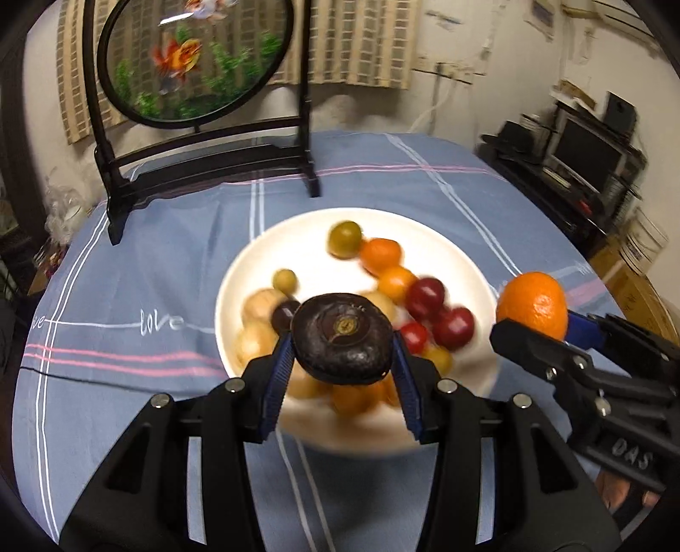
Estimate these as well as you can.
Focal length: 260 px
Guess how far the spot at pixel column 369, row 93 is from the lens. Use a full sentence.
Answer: Looking through the camera, the spot at pixel column 369, row 93 is about 88.7 centimeters away.
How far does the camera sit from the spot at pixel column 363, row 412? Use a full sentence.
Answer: The z-distance from the camera to the spot at pixel column 363, row 412 is 16.2 centimeters.
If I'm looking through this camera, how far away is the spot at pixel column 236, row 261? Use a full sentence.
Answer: From the look of it, the spot at pixel column 236, row 261 is 23.5 centimeters from the camera.
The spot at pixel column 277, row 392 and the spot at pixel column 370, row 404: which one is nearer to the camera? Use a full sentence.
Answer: Looking at the spot at pixel column 277, row 392 and the spot at pixel column 370, row 404, the camera sits closer to the spot at pixel column 277, row 392.
